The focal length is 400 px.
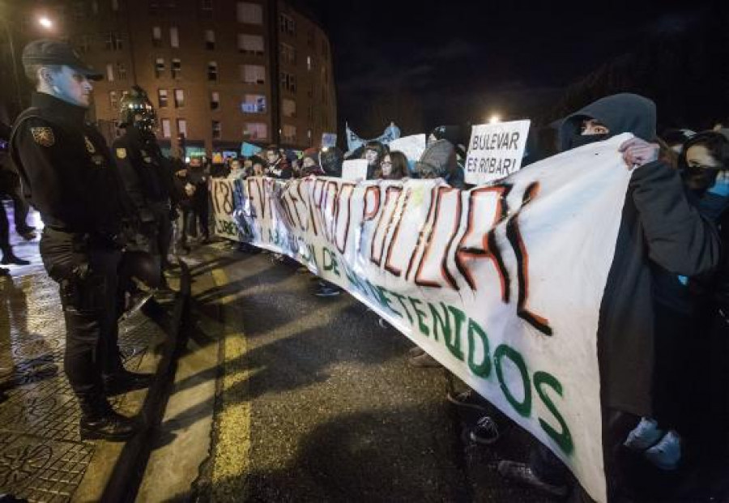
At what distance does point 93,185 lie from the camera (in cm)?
241

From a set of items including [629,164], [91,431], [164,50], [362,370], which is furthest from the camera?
[164,50]

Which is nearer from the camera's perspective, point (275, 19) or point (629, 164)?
point (629, 164)

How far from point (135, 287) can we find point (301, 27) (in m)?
53.4

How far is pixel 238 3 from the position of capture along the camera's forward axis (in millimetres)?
42531

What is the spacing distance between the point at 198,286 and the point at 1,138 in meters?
4.22

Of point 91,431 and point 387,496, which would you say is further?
point 91,431

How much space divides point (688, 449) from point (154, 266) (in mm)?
3712

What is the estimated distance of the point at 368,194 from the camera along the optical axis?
380cm

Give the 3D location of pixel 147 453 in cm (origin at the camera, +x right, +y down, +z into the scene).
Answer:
(-128, 120, 238)

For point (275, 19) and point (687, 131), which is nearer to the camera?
point (687, 131)

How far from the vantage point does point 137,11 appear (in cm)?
4041

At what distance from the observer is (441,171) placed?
4105 millimetres

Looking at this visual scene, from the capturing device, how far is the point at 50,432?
246 centimetres

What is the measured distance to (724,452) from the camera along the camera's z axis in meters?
2.18

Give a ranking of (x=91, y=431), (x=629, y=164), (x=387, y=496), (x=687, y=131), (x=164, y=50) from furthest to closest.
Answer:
(x=164, y=50) → (x=687, y=131) → (x=91, y=431) → (x=387, y=496) → (x=629, y=164)

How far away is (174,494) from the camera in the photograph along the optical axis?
2.08 m

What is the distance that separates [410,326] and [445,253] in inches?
31.7

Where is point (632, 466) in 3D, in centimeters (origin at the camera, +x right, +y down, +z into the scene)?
(149, 120, 224)

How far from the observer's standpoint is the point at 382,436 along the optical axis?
8.11 feet

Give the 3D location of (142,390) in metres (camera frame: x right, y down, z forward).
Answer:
(-1.60, 1.00, 2.89)

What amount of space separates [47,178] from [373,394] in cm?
241

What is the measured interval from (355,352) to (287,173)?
6251 mm
